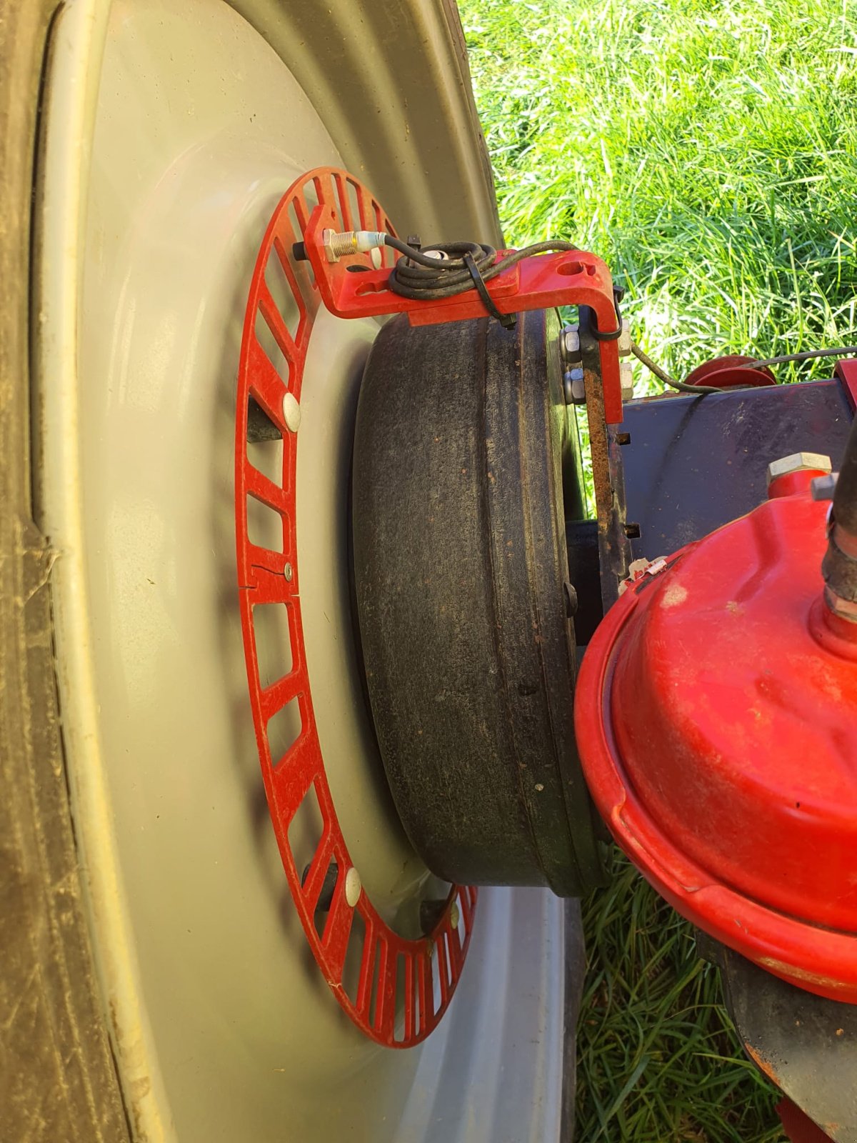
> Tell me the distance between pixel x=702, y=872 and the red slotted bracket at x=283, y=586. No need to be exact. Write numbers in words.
Ten inches.
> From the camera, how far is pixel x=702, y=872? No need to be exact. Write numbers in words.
Twenty-five inches.
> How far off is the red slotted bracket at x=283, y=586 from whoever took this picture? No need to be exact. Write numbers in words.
Twenty-six inches.
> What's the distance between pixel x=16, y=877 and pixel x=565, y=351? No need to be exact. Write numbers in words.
Nineteen inches.
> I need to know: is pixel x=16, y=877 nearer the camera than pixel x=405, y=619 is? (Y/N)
Y.
